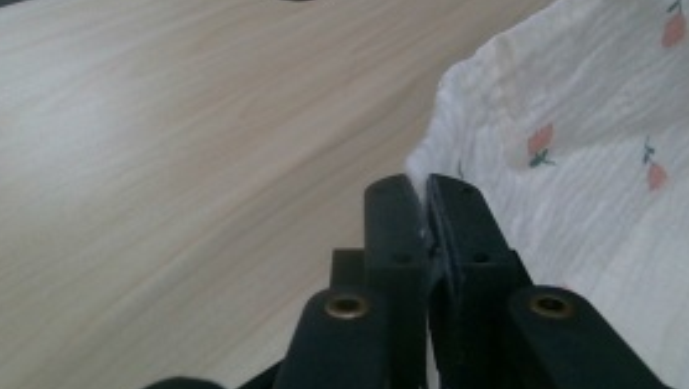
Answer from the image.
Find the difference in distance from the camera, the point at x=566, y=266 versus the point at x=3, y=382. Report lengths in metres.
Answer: Measured from the camera, the point at x=566, y=266 sits behind the point at x=3, y=382 by 0.049 m.
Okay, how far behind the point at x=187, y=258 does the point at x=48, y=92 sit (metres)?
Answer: The camera's distance to the point at x=48, y=92 is greater than its distance to the point at x=187, y=258 by 0.061 m.
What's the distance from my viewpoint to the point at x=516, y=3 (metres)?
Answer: The photo places the point at x=516, y=3 at a depth of 0.442 m.
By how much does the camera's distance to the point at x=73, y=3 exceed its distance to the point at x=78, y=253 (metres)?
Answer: Seen from the camera, the point at x=73, y=3 lies further off than the point at x=78, y=253 by about 0.128 m.
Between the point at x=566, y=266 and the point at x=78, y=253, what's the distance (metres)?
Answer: The distance of the point at x=566, y=266 from the point at x=78, y=253 is about 0.212 m.
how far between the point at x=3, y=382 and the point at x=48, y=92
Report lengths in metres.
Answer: The real-world distance between the point at x=3, y=382 and the point at x=48, y=92 is approximately 0.164 m.
